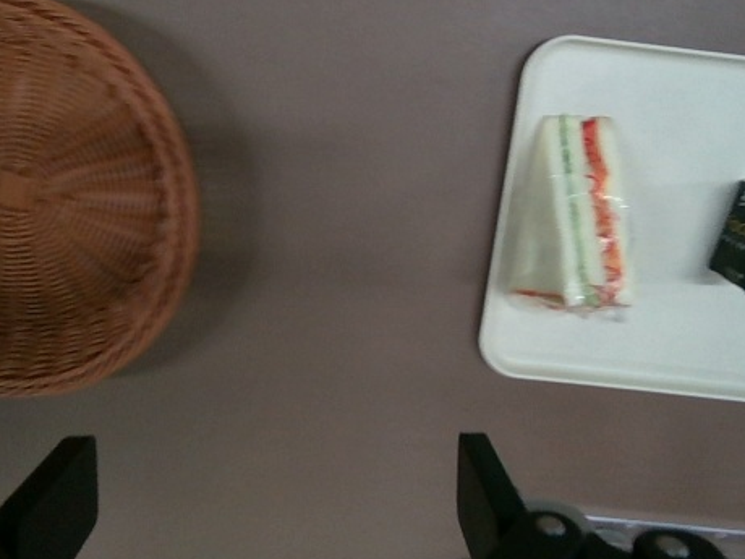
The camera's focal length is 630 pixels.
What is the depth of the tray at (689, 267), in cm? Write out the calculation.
Real span: about 27.0 cm
Edges: (676, 395), (712, 53)
Span in pixels = sqrt((712 - 676)^2 + (395 - 53)^2) = 344 px
Depth = focal length * real span / span in pixels = 630 * 27.0 / 344 = 49.4 cm
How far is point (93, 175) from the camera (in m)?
0.465
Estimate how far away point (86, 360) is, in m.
0.459
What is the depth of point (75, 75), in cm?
44.8
